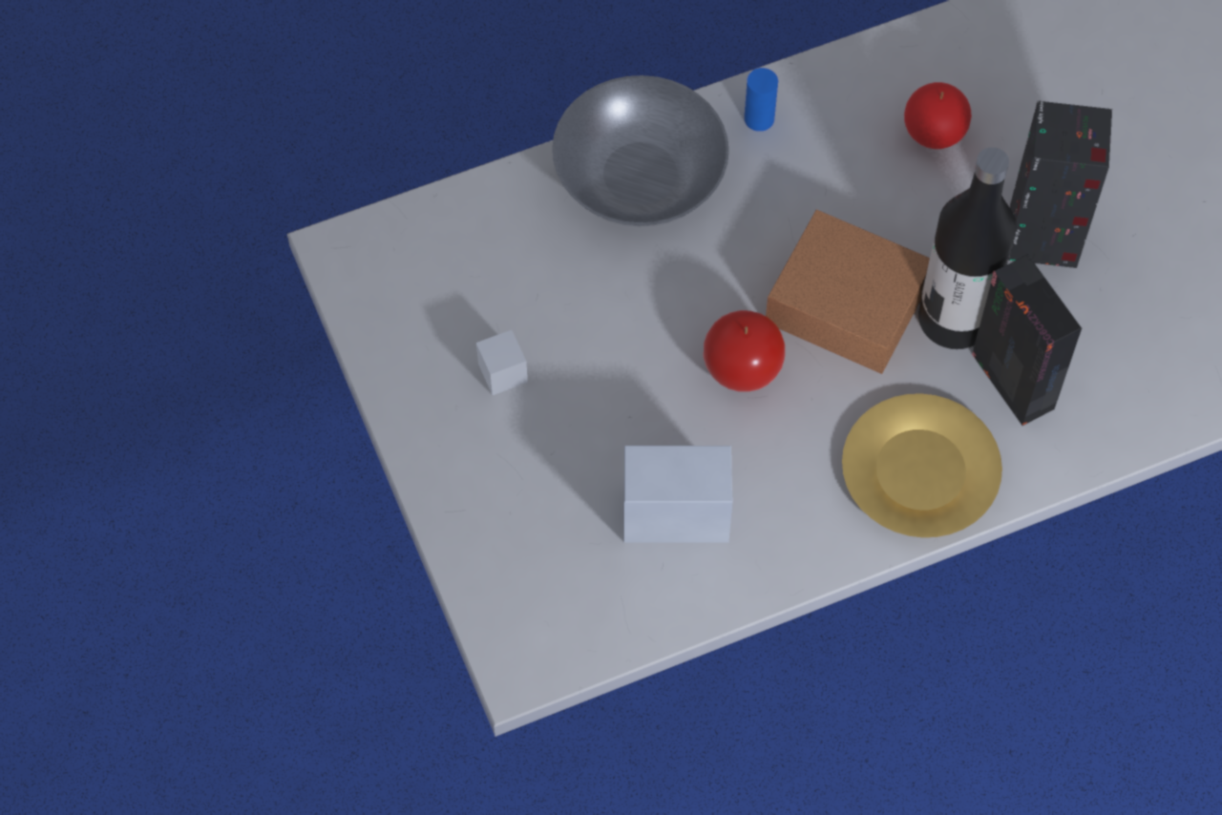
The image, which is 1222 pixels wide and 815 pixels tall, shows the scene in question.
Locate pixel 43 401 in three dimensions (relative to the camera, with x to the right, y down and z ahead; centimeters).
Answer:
(-74.5, -0.8, 334.3)

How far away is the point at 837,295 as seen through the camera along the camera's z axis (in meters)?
2.591

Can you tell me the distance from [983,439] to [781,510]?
0.218m

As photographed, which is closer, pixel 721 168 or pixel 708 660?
pixel 721 168

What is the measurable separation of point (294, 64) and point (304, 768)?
1039 millimetres

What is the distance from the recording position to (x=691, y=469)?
2.458m

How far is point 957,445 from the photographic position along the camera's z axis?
257.1 cm

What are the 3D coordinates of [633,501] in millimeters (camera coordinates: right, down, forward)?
(22, 90, 2443)

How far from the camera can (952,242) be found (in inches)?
96.94

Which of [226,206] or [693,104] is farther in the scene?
[226,206]

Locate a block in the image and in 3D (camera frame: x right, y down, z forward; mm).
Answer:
(502,362), at (-109, -46, 2568)

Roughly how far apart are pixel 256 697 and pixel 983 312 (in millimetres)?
1114

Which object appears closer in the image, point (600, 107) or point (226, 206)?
point (600, 107)

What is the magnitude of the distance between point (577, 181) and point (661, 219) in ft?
0.327

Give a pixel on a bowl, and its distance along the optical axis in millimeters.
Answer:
(641, 150), 2732 millimeters

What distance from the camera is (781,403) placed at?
2599 mm

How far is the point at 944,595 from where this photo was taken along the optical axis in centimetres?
321.5

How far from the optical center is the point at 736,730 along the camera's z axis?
3.134m

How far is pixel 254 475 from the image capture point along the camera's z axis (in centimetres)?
329.3
